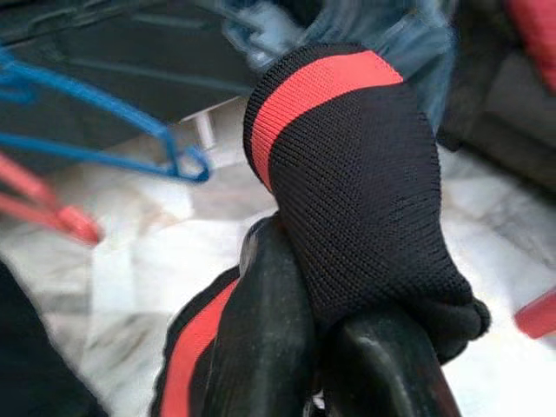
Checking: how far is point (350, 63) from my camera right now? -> The depth is 7.7 cm.
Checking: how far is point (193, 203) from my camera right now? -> The depth is 112.0 cm.
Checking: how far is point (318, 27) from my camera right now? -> The depth is 44.6 cm.
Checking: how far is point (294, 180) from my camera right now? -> The depth is 6.9 cm.
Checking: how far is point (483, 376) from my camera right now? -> The depth is 80.3 cm.
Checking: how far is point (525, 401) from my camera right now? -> The depth is 77.1 cm.
